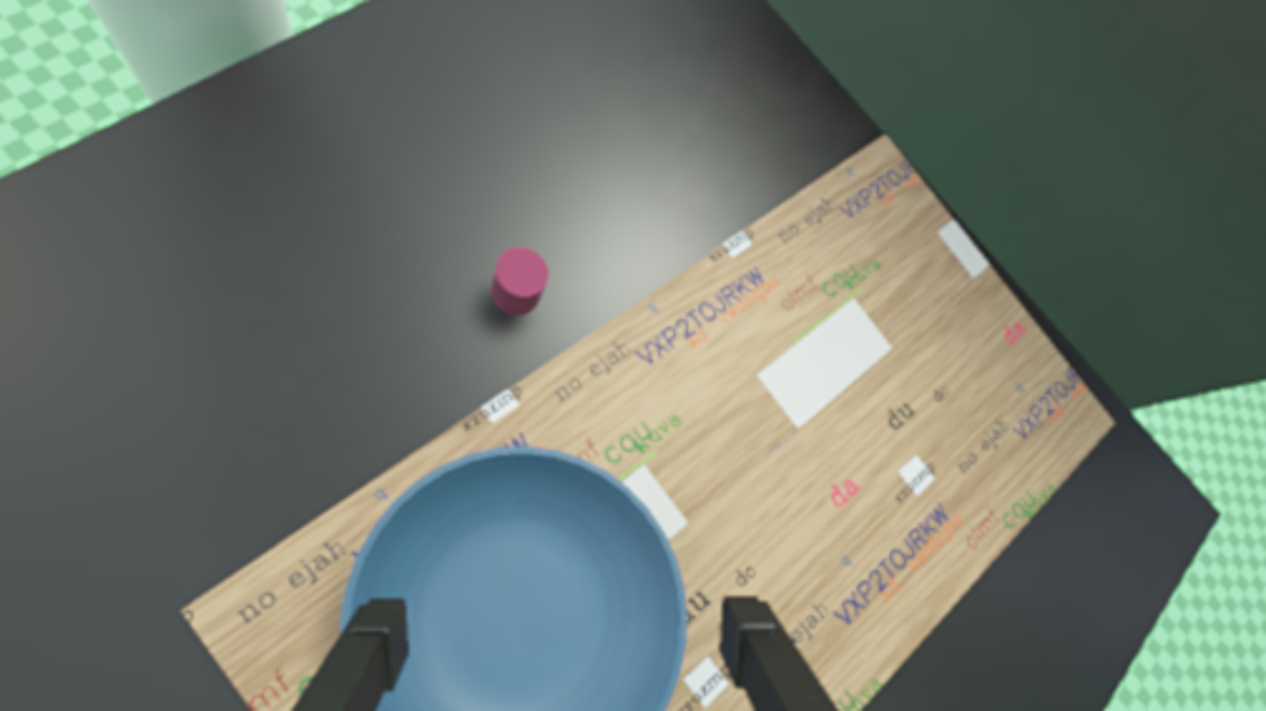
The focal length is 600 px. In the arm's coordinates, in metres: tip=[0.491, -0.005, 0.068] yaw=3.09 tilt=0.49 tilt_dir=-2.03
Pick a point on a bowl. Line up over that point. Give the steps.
Bowl: at (523, 616)
Going straight down, the gripper lands at: (512, 601)
Gap right in the image ≈ 0.005 m
Gap up in the image ≈ -0.007 m
Image right, in the arm's axes = (cos(yaw), sin(yaw)) = (cos(3.09), sin(3.09)) = (-0.999, 0.052)
Image up, in the arm's axes = (-sin(yaw), cos(yaw)) = (-0.052, -0.999)
Move = gap right * image right + gap up * image up = 0.005 * (-0.999, 0.052) + (-0.007) * (-0.052, -0.999) = (-0.005, 0.007) m
Goal = tip + move = (0.491, -0.005) + (-0.005, 0.007) = (0.486, 0.002) m
Distance to move = sqrt((-0.005)^2 + 0.007^2) = 0.009 m
Lined up to begin with (within 0.02 m)? 0.009 < 0.02, so yes
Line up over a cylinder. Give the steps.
Cylinder: at (518, 280)
Going straight down, the gripper lands at: (512, 601)
Gap right in the image ≈ -0.001 m
Gap up in the image ≈ 0.138 m
Image right, in the arm's axes = (cos(yaw), sin(yaw)) = (cos(3.09), sin(3.09)) = (-0.999, 0.052)
Image up, in the arm's axes = (-sin(yaw), cos(yaw)) = (-0.052, -0.999)
Move = gap right * image right + gap up * image up = -0.001 * (-0.999, 0.052) + 0.138 * (-0.052, -0.999) = (-0.006, -0.138) m
Goal = tip + move = (0.491, -0.005) + (-0.006, -0.138) = (0.485, -0.143) m
Distance to move = sqrt((-0.006)^2 + (-0.138)^2) = 0.138 m
Lined up to begin with (within 0.02 m)? 0.138 >= 0.02, so no
